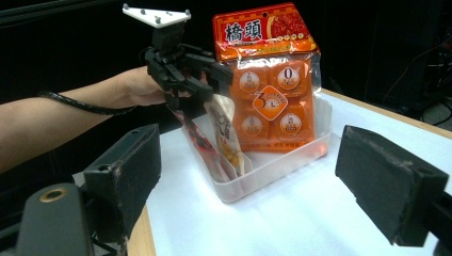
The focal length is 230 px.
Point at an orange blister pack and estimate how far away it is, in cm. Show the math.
Location: (265, 46)
Endpoints: (228, 87), (319, 72)
Size in the image = √((319 − 228)² + (87 − 72)²) = 92 px
Actual size ≈ 16.2 cm
Depth = focal length × actual size ÷ size in the image = 230 × 16.2 ÷ 92 = 40.5 cm
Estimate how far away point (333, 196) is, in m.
0.334
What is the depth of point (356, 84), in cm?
153.2
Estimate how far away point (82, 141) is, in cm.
126.4
